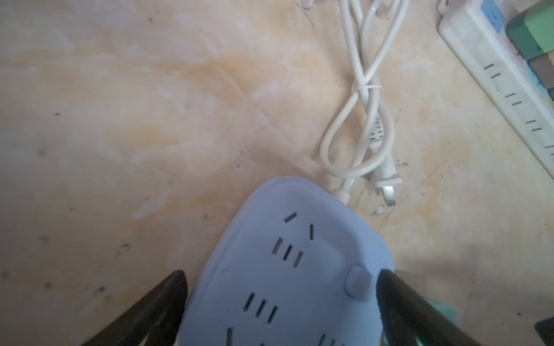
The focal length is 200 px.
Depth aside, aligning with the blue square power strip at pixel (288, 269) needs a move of 0 centimeters to the right and 1 centimeter up.
